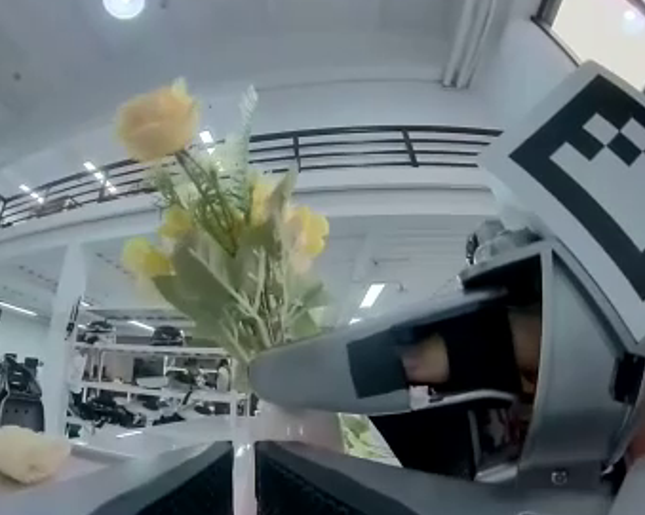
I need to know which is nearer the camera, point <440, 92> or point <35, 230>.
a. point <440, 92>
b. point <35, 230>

b

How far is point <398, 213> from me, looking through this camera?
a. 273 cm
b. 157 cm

a

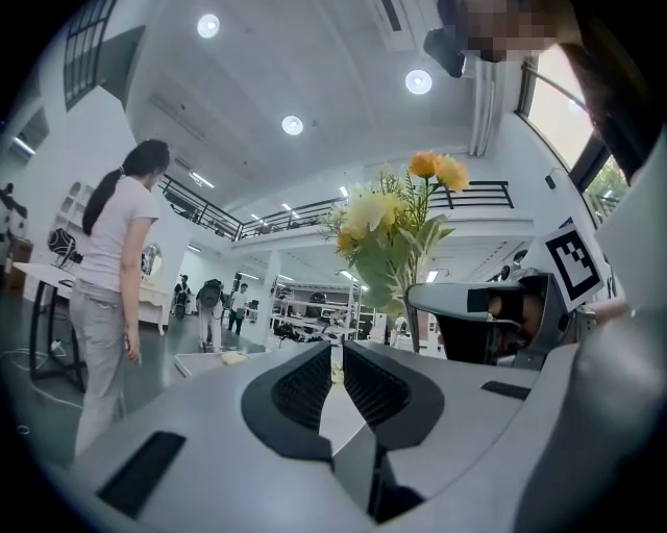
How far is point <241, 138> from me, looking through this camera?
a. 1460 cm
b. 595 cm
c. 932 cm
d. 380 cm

d

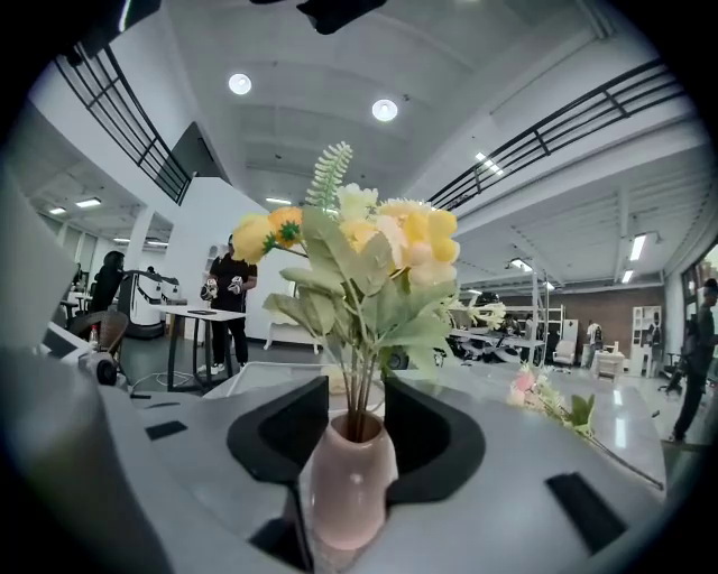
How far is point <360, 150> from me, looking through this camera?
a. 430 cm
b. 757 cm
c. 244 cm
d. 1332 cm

a

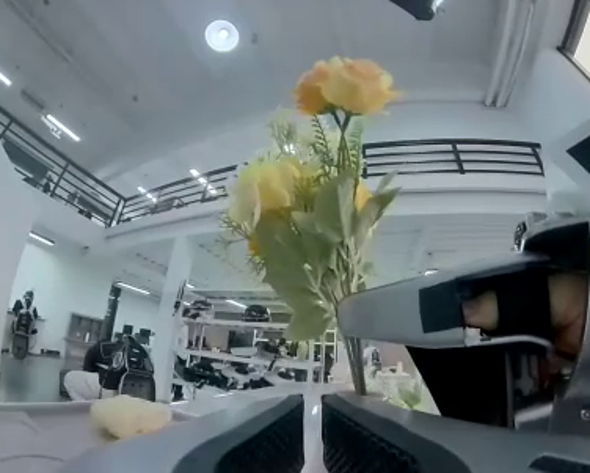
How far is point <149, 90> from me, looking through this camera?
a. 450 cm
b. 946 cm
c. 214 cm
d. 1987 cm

a

